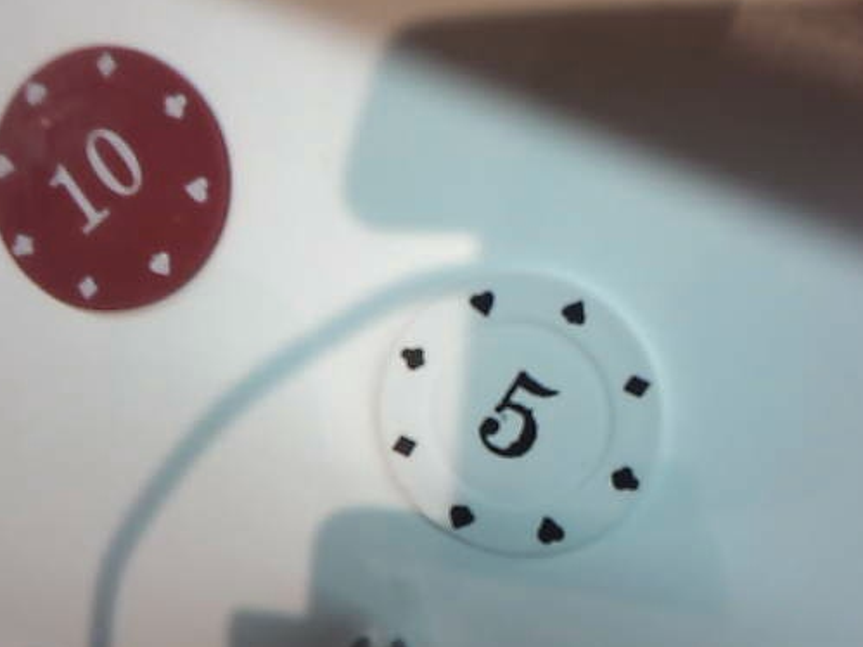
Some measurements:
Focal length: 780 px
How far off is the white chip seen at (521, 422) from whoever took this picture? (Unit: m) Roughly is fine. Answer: Approx. 0.11 m.
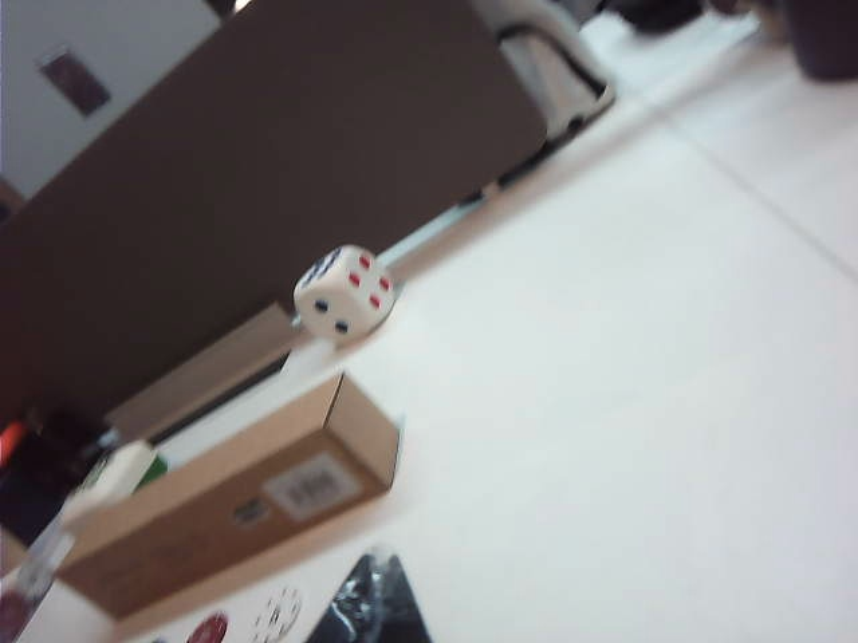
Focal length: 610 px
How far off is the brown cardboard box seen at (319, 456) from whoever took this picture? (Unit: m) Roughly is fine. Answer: Approx. 0.39 m.
